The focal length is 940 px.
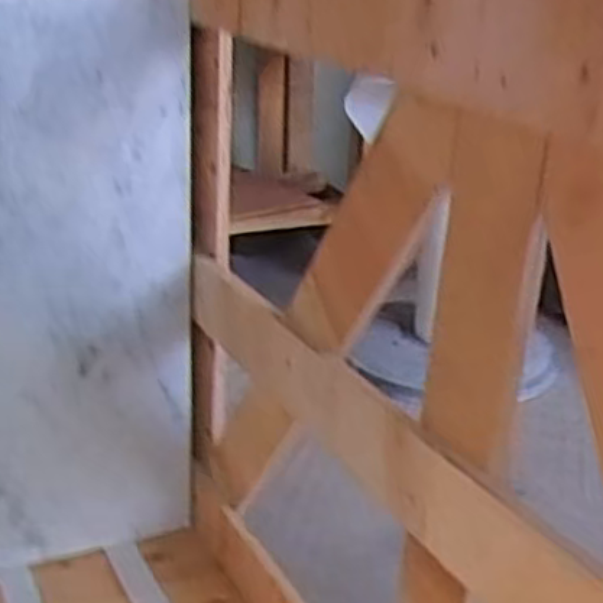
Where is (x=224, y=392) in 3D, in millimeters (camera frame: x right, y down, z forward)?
(-86, 102, 1039)

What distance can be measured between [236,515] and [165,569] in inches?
4.69

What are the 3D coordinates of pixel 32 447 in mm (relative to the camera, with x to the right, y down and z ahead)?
(-302, 164, 1026)

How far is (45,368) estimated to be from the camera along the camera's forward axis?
1.002 m

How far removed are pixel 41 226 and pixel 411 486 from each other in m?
0.484

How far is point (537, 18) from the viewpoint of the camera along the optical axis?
1.689 feet

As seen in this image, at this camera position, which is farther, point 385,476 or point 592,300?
point 385,476

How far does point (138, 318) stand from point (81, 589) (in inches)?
12.49

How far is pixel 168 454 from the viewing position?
110.8cm

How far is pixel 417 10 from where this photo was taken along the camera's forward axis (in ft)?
1.957

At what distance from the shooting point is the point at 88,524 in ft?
3.565

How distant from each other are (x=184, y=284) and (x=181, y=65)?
0.231m

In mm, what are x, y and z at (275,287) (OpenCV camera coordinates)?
(-65, -35, 2306)

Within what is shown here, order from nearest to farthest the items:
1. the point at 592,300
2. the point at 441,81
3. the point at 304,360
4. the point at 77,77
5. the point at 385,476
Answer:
the point at 592,300 → the point at 441,81 → the point at 385,476 → the point at 304,360 → the point at 77,77

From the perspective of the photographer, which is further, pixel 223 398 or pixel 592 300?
pixel 223 398

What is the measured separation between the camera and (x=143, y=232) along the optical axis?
0.987 m

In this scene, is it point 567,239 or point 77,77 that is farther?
point 77,77

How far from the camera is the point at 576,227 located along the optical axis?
0.524m

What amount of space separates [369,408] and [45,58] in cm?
46.9

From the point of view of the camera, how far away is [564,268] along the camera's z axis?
1.776ft

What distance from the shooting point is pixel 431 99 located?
593mm

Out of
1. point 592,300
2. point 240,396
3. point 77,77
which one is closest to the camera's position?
point 592,300

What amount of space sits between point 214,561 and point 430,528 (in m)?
0.508
